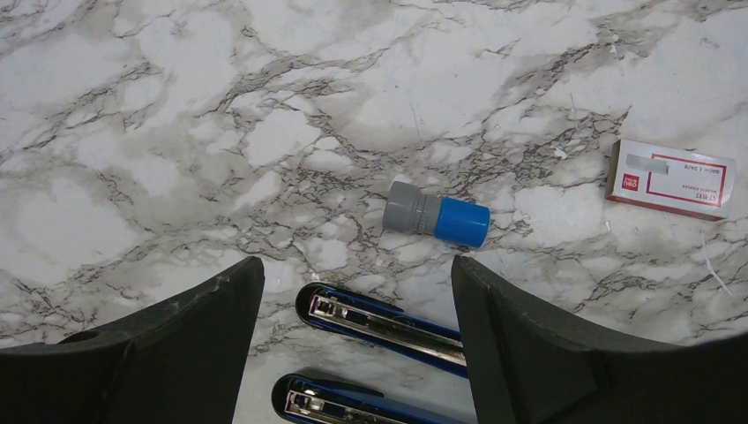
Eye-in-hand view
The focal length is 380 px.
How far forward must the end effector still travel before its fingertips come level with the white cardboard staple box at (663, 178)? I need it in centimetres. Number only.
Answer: 9.0
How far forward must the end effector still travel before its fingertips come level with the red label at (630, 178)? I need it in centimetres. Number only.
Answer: 9.1
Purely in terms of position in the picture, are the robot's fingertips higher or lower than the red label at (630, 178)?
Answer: lower
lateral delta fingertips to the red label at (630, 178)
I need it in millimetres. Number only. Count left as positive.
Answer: -170
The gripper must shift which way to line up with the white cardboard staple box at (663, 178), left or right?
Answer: right
